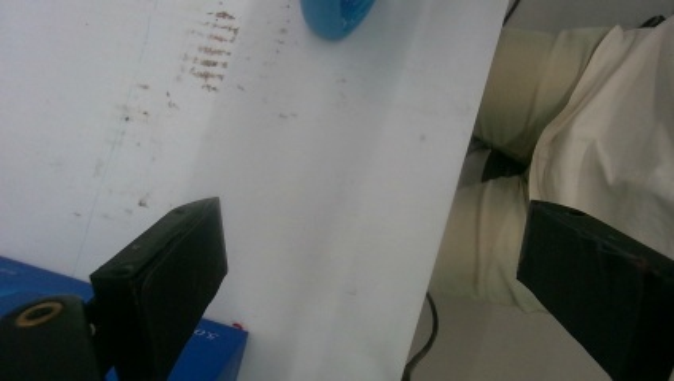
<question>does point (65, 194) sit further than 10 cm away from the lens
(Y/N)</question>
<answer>Y</answer>
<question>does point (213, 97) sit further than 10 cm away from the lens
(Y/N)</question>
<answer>Y</answer>
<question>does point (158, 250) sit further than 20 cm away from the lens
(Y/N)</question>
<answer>N</answer>
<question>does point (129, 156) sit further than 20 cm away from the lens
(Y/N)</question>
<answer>Y</answer>
